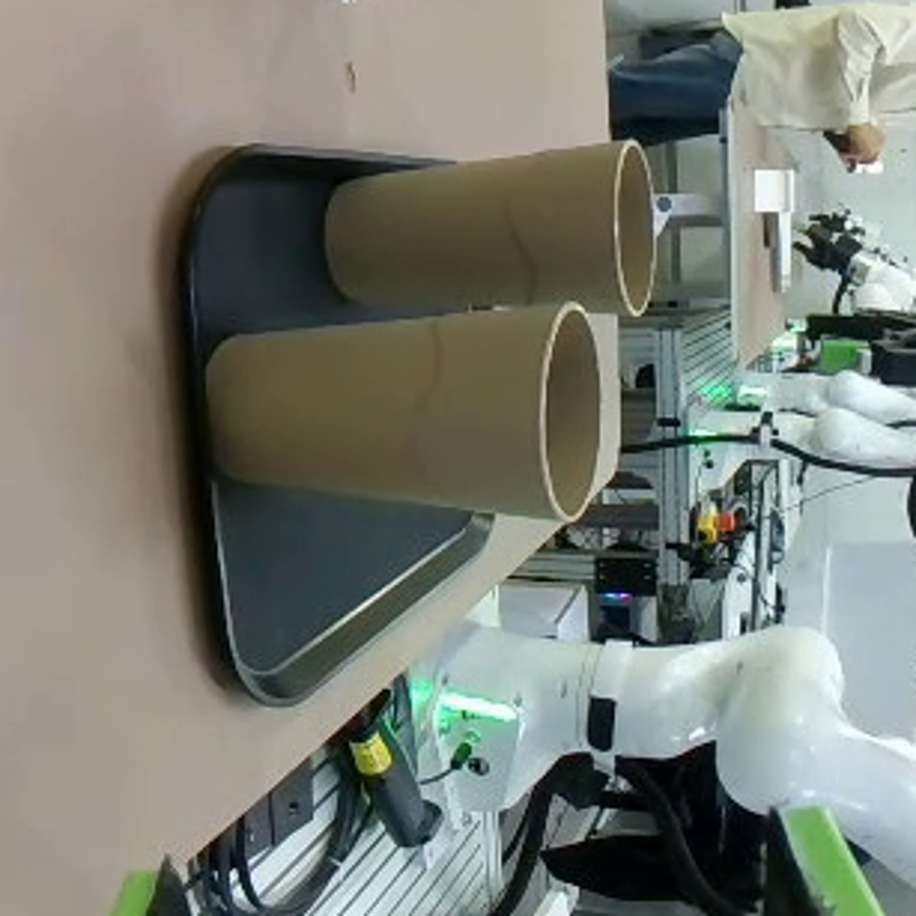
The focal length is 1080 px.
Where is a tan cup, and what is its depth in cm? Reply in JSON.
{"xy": [547, 225], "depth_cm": 48.2}
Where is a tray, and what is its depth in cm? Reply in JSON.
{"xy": [314, 571], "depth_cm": 54.8}
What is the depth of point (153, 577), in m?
0.422
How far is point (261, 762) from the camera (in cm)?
49.8
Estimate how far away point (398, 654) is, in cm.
64.8
